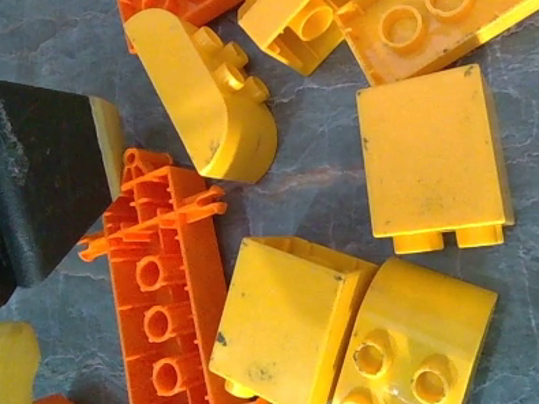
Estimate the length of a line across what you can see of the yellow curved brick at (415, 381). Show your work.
True size ≈ 3.1 cm
Edge pixels: (344, 359), (464, 396)
Size in pixels = sqrt((464 - 344)^2 + (396 - 359)^2) = 126 px
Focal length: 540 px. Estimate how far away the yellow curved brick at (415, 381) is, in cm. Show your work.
Distance from the camera = focal length * true size / size in pixels = 540 * 3.1 / 126 = 13.3 cm
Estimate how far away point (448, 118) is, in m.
0.129
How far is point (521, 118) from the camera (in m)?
0.151
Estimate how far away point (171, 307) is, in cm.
16.8
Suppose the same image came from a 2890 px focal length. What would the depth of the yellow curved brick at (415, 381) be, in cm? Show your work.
Distance from the camera = focal length * true size / size in pixels = 2890 * 3.1 / 126 = 71.1 cm
